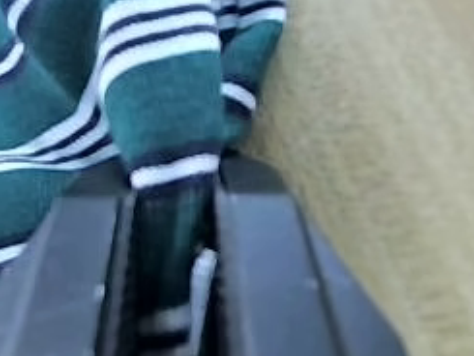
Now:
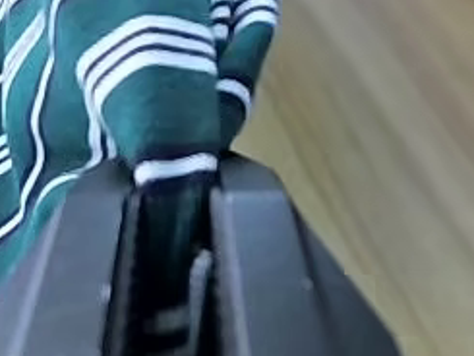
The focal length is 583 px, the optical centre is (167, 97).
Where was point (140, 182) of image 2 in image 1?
on the gripper
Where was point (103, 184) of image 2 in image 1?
on the gripper
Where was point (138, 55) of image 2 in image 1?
moved
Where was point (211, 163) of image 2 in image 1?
on the gripper
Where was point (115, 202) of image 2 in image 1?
on the gripper
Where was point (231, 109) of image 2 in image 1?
on the gripper
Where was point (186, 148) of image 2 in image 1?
on the gripper
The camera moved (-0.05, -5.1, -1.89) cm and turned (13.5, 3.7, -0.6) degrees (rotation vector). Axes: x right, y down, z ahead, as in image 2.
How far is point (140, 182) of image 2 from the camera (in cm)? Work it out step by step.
Same point in image 1: it moves with the camera, so can't triangulate
Depth by eye ≈ 7.7 cm
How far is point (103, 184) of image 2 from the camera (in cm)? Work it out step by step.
Same point in image 1: it moves with the camera, so can't triangulate
Depth by eye ≈ 7.8 cm
